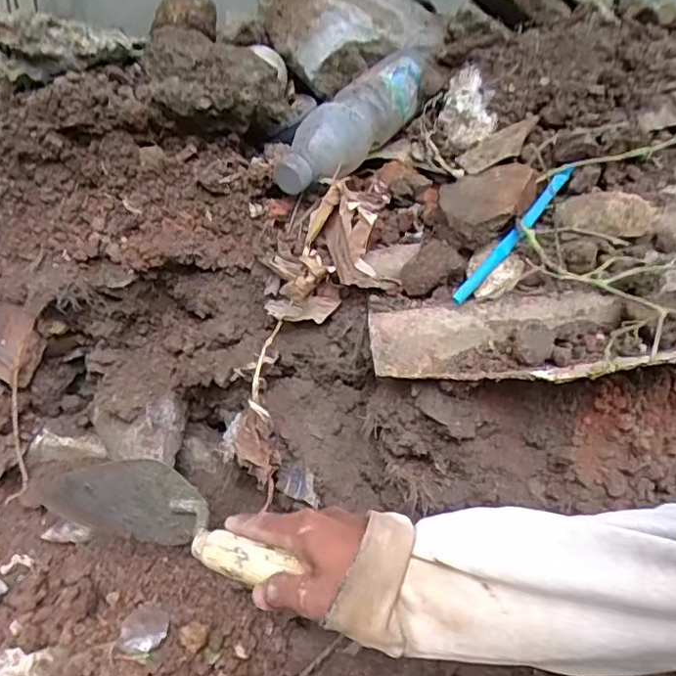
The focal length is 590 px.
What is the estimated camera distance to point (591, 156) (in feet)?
1.607

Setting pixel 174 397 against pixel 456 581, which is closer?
pixel 456 581

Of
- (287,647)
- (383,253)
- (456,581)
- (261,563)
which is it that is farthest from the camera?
(287,647)

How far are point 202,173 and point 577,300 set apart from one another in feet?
1.101

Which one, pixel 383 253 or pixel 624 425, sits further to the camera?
pixel 383 253

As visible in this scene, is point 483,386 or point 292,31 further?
point 292,31

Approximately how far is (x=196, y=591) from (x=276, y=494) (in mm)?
129

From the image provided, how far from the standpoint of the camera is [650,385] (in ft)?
1.479

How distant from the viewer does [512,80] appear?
0.539 metres

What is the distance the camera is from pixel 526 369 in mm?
409

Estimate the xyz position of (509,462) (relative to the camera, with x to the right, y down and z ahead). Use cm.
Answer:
(13.3, 9.6, 46.1)

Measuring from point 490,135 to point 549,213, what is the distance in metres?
0.098

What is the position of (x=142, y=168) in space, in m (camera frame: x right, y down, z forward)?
(-0.179, -0.155, 0.544)

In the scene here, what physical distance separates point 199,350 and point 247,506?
16.8cm

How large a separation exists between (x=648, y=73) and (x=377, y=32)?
0.822ft

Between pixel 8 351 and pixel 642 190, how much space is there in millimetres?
573

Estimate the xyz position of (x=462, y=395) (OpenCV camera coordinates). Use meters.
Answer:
(0.095, 0.044, 0.453)

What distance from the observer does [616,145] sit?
491 mm

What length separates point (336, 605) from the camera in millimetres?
369

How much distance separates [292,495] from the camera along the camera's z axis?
522 mm

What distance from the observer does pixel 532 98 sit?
1.732 ft

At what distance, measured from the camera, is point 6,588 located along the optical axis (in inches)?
21.36

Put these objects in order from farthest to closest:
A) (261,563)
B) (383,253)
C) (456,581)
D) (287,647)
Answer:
1. (287,647)
2. (383,253)
3. (261,563)
4. (456,581)
